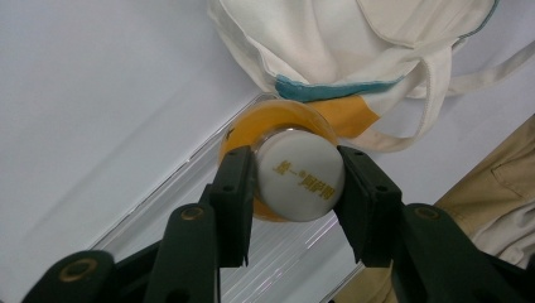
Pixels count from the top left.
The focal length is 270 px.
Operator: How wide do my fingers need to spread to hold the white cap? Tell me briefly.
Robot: Best guess: 2.9 centimeters.
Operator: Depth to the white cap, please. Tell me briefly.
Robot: Somewhere near 9.2 centimeters.
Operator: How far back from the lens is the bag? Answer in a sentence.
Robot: Its depth is about 27.6 centimeters.
